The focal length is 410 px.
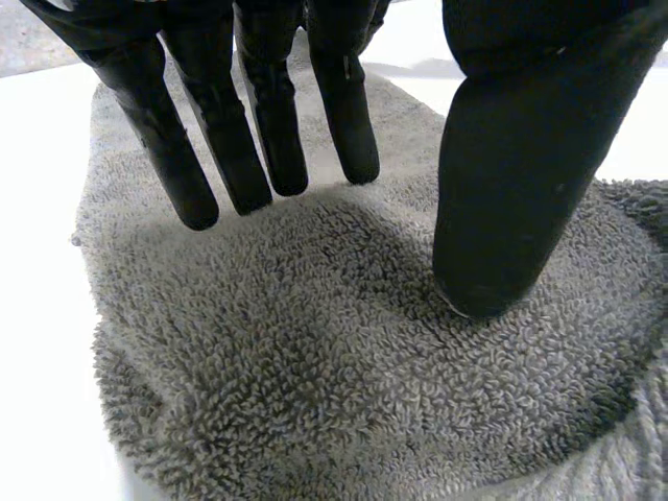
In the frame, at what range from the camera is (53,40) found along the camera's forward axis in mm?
615

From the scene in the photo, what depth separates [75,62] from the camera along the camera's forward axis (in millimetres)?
639
